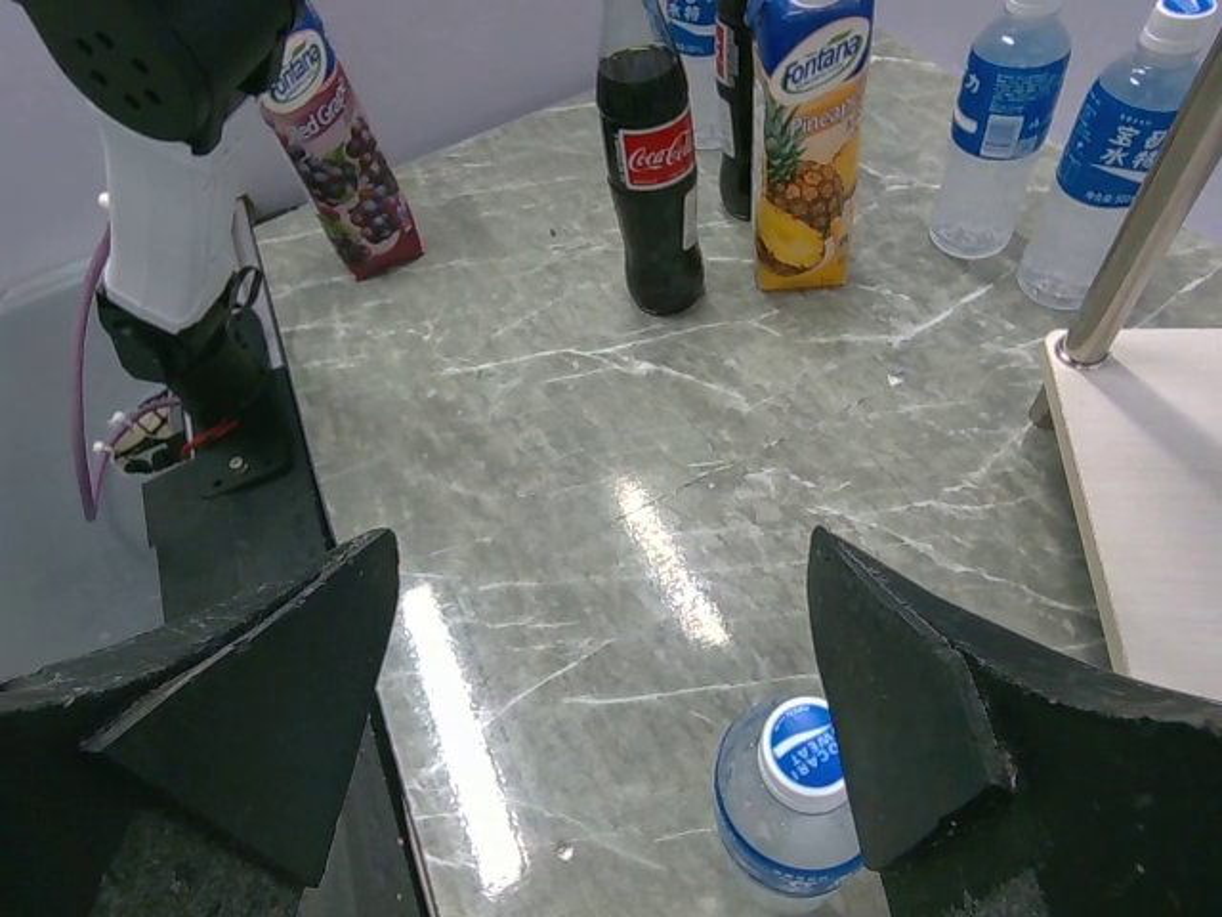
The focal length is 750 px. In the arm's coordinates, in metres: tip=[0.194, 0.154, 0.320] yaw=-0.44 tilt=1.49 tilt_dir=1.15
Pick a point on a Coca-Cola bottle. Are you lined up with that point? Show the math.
Coca-Cola bottle: at (642, 85)
Where the gripper would land, going straight down: (698, 824)
Gap right in the picture ≈ -0.004 m
Gap up in the picture ≈ 0.385 m
Picture right, in the arm's axes = (cos(yaw), sin(yaw)) = (cos(-0.44), sin(-0.44)) = (0.905, -0.426)
Picture up, in the arm's axes = (-sin(yaw), cos(yaw)) = (0.426, 0.905)
Move = gap right × picture right + gap up × picture up = -0.004 × (0.905, -0.426) + 0.385 × (0.426, 0.905) = (0.160, 0.350) m
New position = tip + move = (0.194, 0.154) + (0.160, 0.350) = (0.354, 0.504) m
Distance to move = √(0.160² + 0.350²) = 0.385 m
Lined up (within 0.02 m)? 0.385 ≥ 0.02, so no
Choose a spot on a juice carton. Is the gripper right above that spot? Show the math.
Juice carton: at (812, 42)
Where the gripper would land, going straight down: (698, 824)
Gap right in the picture ≈ 0.100 m
Gap up in the picture ≈ 0.393 m
Picture right, in the arm's axes = (cos(yaw), sin(yaw)) = (cos(-0.44), sin(-0.44)) = (0.905, -0.426)
Picture up, in the arm's axes = (-sin(yaw), cos(yaw)) = (0.426, 0.905)
Move = gap right × picture right + gap up × picture up = 0.100 × (0.905, -0.426) + 0.393 × (0.426, 0.905) = (0.258, 0.313) m
New position = tip + move = (0.194, 0.154) + (0.258, 0.313) = (0.452, 0.467) m
Distance to move = √(0.258² + 0.313²) = 0.406 m
Lined up (within 0.02 m)? 0.406 ≥ 0.02, so no
